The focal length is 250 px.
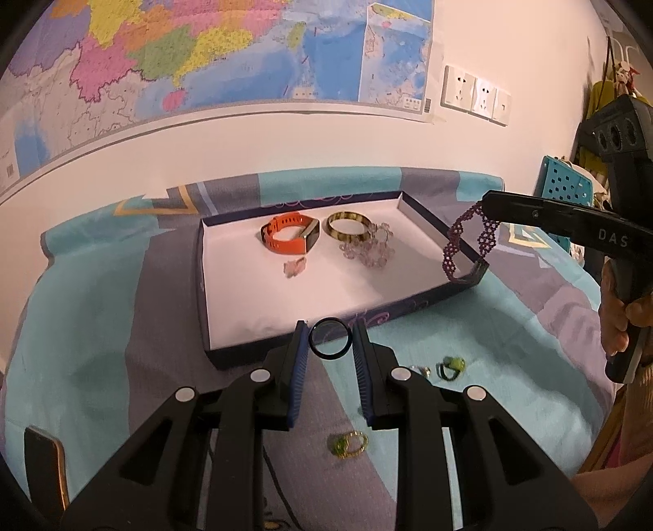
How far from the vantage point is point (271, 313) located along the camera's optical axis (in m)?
0.217

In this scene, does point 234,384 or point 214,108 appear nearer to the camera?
point 234,384

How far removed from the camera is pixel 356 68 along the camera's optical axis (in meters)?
0.299

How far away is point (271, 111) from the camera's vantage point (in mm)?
308

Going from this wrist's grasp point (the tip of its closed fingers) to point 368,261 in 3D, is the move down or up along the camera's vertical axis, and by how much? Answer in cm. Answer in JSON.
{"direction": "up", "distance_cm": 3.8}

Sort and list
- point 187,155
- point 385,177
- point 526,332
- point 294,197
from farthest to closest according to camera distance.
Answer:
1. point 385,177
2. point 294,197
3. point 187,155
4. point 526,332

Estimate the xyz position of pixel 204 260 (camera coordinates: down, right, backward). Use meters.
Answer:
(-0.003, -0.136, -0.252)

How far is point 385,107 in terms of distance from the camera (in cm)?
35.7

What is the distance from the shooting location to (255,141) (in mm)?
328

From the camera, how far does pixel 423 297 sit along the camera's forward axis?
8.51 inches

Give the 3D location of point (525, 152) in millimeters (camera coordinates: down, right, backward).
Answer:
(-340, 602, -531)

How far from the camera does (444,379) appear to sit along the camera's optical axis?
0.177 m

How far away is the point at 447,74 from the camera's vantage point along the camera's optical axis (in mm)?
334

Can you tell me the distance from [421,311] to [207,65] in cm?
40.2

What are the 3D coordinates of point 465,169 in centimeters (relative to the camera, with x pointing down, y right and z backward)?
(-22.0, 32.2, -49.6)

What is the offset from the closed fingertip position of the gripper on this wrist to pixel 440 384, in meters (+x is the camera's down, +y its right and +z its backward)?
(0.063, 0.092, -0.043)

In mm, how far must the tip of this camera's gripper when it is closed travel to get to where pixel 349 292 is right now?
116

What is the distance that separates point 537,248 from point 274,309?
462mm

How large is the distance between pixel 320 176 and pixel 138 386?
0.366 meters

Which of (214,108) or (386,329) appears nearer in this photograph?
(386,329)

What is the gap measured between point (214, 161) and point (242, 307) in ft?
0.768

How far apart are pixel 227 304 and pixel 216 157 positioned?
0.229 m

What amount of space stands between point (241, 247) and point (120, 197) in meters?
0.239

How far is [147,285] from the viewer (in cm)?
22.2

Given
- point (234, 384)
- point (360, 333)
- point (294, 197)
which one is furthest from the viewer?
point (294, 197)

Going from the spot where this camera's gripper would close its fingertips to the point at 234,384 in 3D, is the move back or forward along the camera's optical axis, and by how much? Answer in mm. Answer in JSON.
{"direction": "back", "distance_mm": 59}

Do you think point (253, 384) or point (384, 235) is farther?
point (384, 235)
